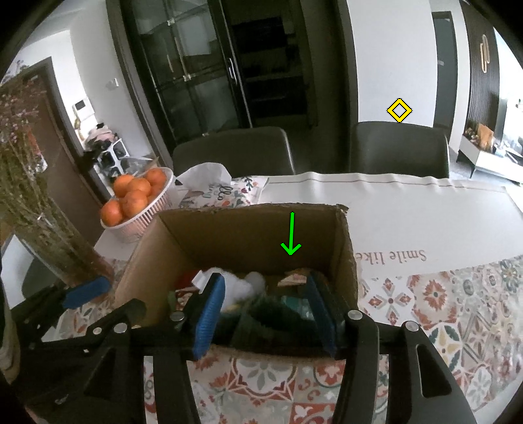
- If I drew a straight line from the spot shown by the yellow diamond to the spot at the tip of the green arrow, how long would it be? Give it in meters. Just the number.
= 1.314
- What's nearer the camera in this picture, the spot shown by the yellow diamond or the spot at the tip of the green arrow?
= spot at the tip of the green arrow
